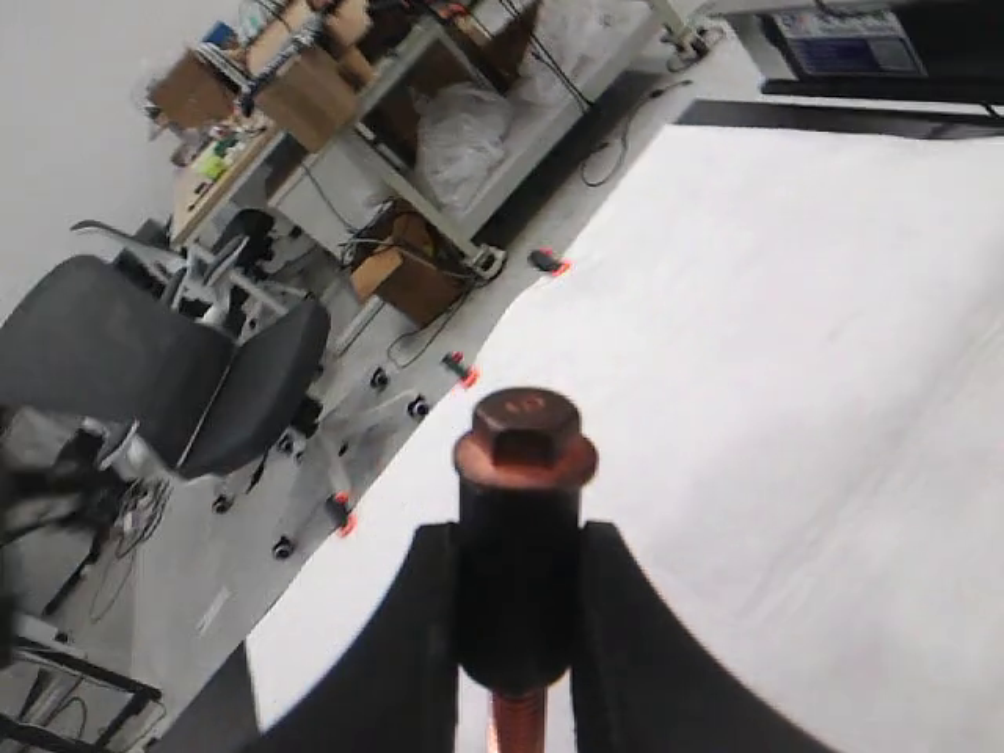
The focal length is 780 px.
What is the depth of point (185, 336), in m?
2.451
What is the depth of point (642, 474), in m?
0.470
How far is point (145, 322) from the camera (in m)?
2.384
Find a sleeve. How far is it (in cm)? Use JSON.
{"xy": [518, 582], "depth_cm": 10.3}
